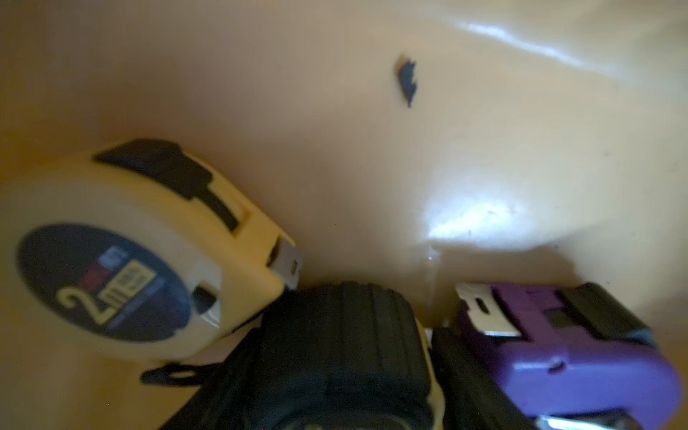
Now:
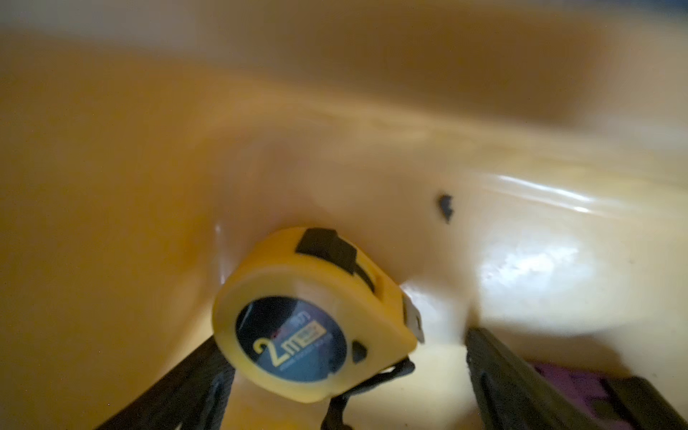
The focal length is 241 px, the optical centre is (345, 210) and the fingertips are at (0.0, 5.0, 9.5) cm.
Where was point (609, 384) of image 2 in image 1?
[564, 294]
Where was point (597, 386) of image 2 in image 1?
[553, 297]
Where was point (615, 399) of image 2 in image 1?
[570, 307]
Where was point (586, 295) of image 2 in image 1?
[558, 198]
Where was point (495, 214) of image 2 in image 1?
[468, 91]
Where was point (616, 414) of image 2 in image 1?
[572, 321]
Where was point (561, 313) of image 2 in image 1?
[527, 223]
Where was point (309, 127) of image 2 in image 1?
out of view
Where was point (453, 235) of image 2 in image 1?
[416, 124]
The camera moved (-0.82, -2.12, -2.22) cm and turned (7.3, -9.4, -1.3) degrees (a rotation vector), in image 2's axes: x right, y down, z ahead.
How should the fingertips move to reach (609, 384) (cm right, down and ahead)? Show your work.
In image 1: (564, 294)
Lens distortion: small
With the camera's turn undone = (564, 294) rotated by (-7.3, 9.4, 1.3) degrees = (666, 359)
Disparity in x = 666 - 609 = 57 px
Pixels from centre = 666 - 345 = 321 px
Depth = (focal length × move right - pixels from centre × move ahead) / disparity = (241 × (-0.82) - 321 × (-2.22)) / 57 = (-197.62 - (-712.62)) / 57 = 515 / 57 = 9.0 cm
Right of the camera ≈ 10.0 cm
Down from the camera ≈ 6.2 cm
Offset = (right, down, depth) - fingertips = (10.0, 6.2, 9.0) - (0.0, 5.0, 9.5) = (10.0, 1.2, -0.5) cm
Between the fingers? no
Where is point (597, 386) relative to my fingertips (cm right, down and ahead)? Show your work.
In image 1: (553, 297)
Lens distortion: small
With the camera's turn undone = (553, 297) rotated by (-7.3, 9.4, 1.3) degrees = (650, 361)
Disparity in x = 650 - 597 = 53 px
Pixels from centre = 650 - 345 = 305 px
Depth = (focal length × move right - pixels from centre × move ahead) / disparity = (241 × (-0.82) - 305 × (-2.22)) / 53 = (-197.62 - (-677.1)) / 53 = 479.48 / 53 = 9.0 cm
Right of the camera ≈ 9.5 cm
Down from the camera ≈ 6.2 cm
Offset = (right, down, depth) - fingertips = (9.5, 6.2, 9.0) - (0.0, 5.0, 9.5) = (9.5, 1.2, -0.5) cm
Between the fingers? no
